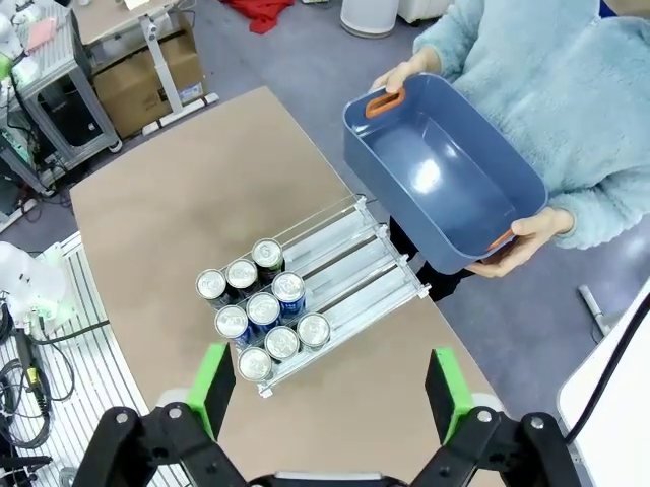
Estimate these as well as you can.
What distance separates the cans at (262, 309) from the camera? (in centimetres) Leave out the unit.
55.7
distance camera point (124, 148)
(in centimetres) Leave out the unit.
184.8
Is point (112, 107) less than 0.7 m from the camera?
No
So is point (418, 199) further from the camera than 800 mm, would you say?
No
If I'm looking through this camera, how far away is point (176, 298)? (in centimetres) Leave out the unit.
69.9
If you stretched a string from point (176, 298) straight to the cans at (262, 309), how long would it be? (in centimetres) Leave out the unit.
24.9
